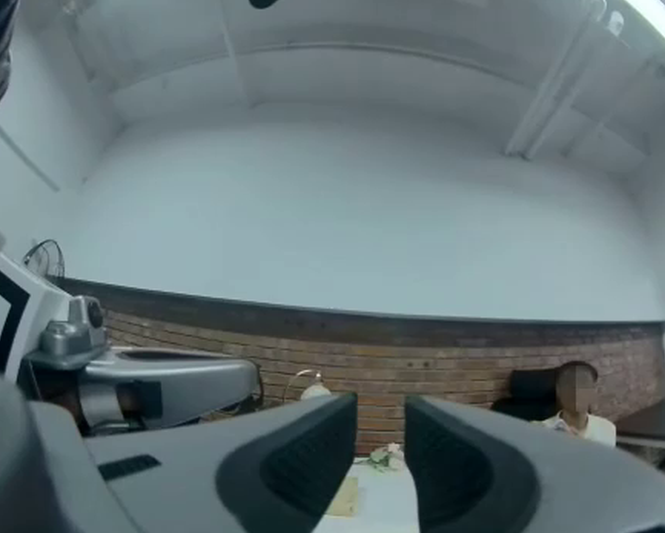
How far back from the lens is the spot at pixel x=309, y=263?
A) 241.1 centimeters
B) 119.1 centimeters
B
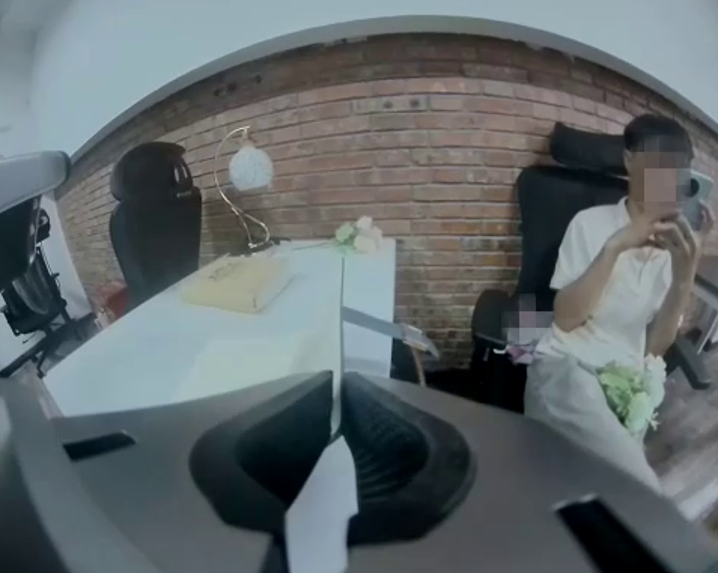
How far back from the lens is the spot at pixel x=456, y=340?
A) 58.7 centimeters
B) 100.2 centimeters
B
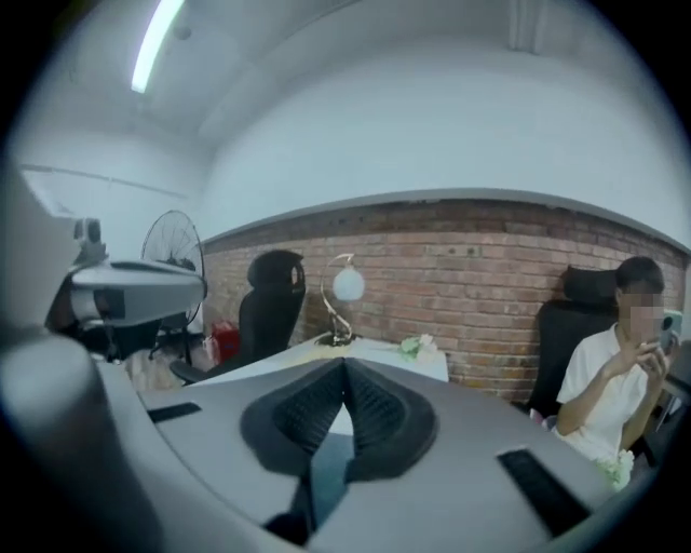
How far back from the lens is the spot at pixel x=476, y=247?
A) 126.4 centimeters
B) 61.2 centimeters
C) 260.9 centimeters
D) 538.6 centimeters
B
